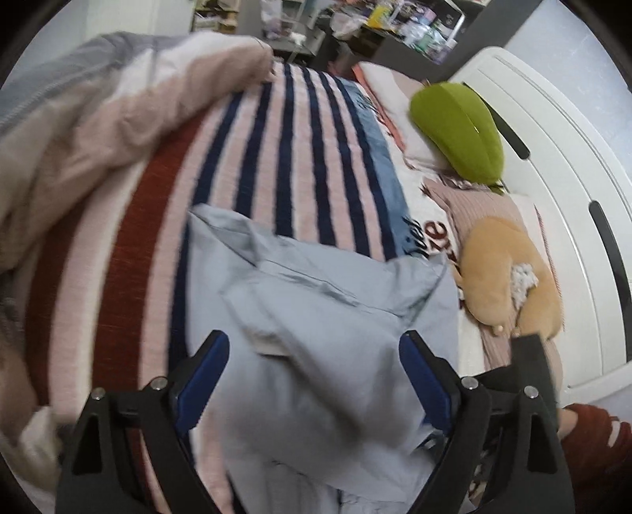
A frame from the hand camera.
**Could you estimate how far the spot at [155, 138] is from the camera, in m?**
0.320 metres

**Tell me whether the spot at [417, 115] is closer to the camera than the green pillow. Reply YES or NO. Answer "unknown" if you can't see it.**
NO

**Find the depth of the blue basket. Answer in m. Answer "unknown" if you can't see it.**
unknown

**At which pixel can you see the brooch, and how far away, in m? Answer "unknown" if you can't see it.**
unknown

**Give the pixel coordinates of a striped bedspread. Answer "unknown" if you can't see it.**
[276, 158]

**Point to the tan plush toy. Answer "unknown" if you can't see it.**
[509, 277]

